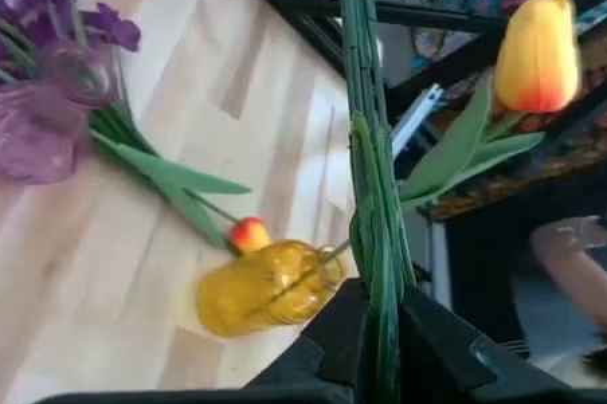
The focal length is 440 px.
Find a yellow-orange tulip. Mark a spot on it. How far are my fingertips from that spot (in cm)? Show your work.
Where the fingertips would meet: pixel (380, 302), depth ≈ 11.0 cm
Yellow-orange tulip: pixel (537, 75), depth ≈ 16.8 cm
Forward = object depth − fingertip depth = 16.8 − 11.0 = 5.8 cm
Right of the fingertips ≈ 6.7 cm
Down from the fingertips ≈ -7.8 cm
Total distance = √(forward² + right² + down²) = √(5.8² + 6.7² + (-7.8)²) = 11.8 cm
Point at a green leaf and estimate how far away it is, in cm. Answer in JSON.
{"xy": [445, 161], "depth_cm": 22.0}
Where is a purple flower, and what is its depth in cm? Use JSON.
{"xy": [116, 30], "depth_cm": 35.4}
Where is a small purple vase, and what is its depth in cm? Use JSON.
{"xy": [30, 120], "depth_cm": 22.7}
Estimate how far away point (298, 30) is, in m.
0.607
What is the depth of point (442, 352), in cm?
6.8
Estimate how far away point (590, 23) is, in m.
2.374
